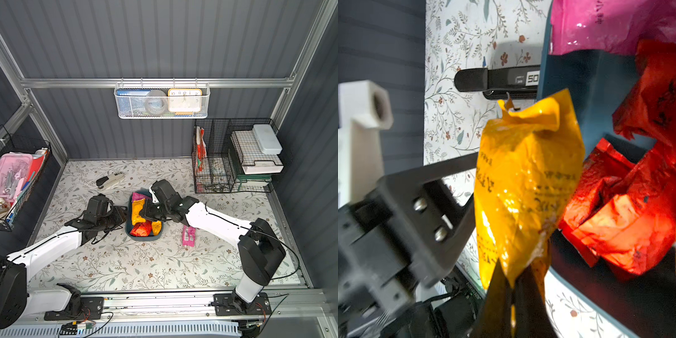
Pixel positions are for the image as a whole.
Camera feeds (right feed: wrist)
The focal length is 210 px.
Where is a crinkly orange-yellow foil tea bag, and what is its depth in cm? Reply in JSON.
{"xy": [526, 184], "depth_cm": 7.1}
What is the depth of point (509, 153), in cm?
7.7
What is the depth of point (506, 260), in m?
0.07
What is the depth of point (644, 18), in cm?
13.1
